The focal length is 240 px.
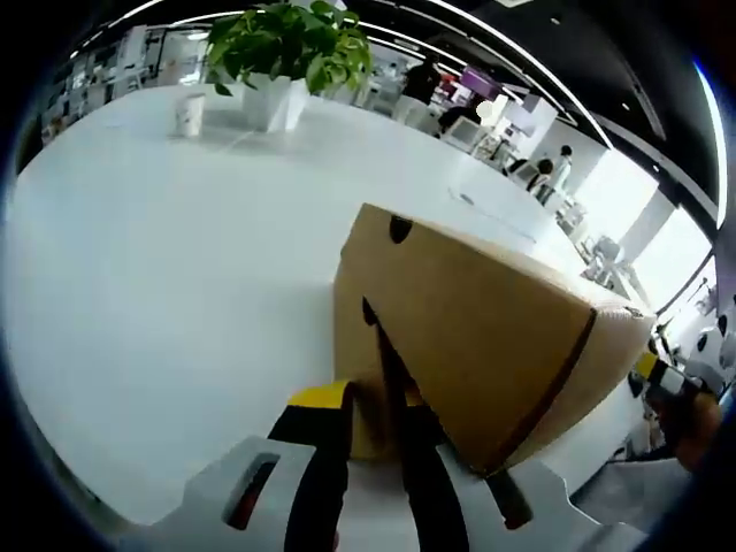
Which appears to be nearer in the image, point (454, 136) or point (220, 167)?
point (220, 167)

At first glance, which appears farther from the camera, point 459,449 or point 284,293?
point 284,293

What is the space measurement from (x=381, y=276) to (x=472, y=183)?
63.4 cm

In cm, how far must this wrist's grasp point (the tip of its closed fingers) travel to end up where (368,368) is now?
1.1

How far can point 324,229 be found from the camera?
27.2 centimetres

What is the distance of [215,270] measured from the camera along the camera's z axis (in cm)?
18.5

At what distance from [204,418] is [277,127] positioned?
20.14 inches

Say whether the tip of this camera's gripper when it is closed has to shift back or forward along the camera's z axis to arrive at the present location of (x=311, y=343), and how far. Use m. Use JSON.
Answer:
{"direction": "forward", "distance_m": 0.057}

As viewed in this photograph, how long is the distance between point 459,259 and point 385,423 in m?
0.072

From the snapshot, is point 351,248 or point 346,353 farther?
point 351,248

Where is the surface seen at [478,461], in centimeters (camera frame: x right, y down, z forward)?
(2.6, 4.8, 4.5)

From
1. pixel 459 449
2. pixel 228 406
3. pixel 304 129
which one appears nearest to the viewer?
pixel 459 449

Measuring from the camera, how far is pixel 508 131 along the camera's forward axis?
9.626ft

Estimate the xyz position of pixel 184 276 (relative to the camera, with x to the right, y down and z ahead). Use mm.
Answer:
(-171, 2, 168)

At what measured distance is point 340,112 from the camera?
0.691 m

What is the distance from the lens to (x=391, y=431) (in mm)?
83

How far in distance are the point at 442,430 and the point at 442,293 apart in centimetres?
4.7

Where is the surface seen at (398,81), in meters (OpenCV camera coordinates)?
(0.259, -2.303, 2.222)

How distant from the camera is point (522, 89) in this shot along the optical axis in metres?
4.225

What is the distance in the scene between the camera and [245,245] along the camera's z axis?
0.709 ft

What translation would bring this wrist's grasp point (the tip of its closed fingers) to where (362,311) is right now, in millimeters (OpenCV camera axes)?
(-5, -30, 11)

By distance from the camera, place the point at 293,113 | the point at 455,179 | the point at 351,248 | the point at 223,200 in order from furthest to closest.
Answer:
the point at 455,179
the point at 293,113
the point at 223,200
the point at 351,248

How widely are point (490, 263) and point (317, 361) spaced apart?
15.2cm

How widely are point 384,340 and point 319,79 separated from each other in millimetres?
390

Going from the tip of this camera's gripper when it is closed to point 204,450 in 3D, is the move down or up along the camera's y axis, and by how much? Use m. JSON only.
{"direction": "down", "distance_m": 0.064}

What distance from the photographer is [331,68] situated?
0.317 m

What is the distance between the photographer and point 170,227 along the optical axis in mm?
189
